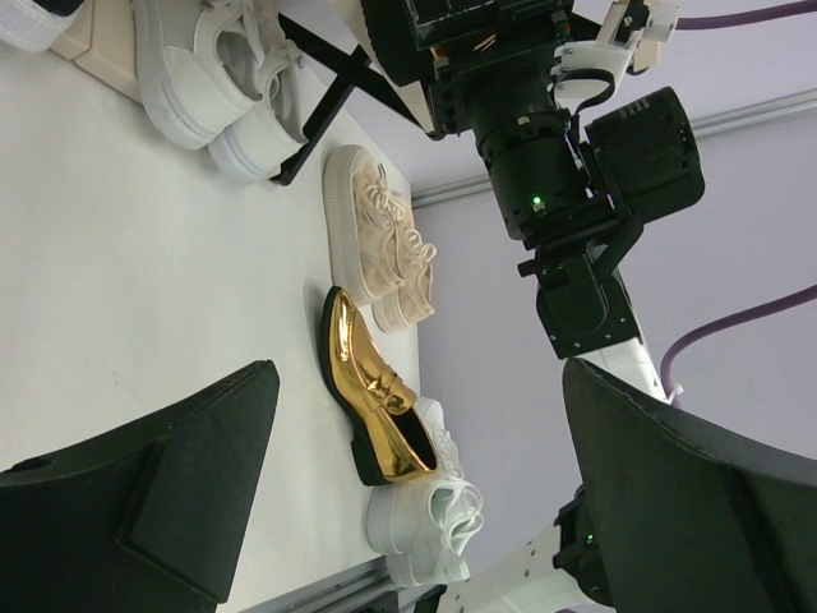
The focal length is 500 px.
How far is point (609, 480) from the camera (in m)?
0.112
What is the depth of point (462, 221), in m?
1.067
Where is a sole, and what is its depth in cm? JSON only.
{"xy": [162, 105], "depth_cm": 40.5}
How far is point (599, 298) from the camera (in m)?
0.312
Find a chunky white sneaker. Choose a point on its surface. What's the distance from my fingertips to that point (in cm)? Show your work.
Where the fingertips would meet: pixel (418, 371), depth: about 14.9 cm
Chunky white sneaker: pixel (199, 51), depth: about 39.5 cm
Forward = object depth - fingertip depth = 39.5 - 14.9 = 24.6 cm
Right of the fingertips: about -17.3 cm
Down from the fingertips: about -22.4 cm
Straight-line distance = sqrt(forward^2 + right^2 + down^2) = sqrt(24.6^2 + (-17.3)^2 + (-22.4)^2) = 37.5 cm
